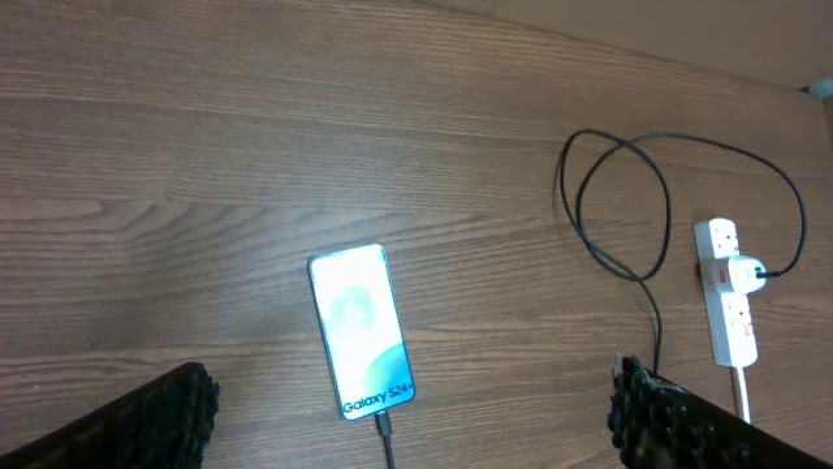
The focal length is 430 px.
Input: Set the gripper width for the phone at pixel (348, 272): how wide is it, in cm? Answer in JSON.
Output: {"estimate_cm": 7.6}
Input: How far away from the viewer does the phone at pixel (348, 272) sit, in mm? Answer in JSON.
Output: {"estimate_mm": 412}
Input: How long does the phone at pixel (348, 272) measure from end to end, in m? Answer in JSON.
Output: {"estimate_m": 0.158}
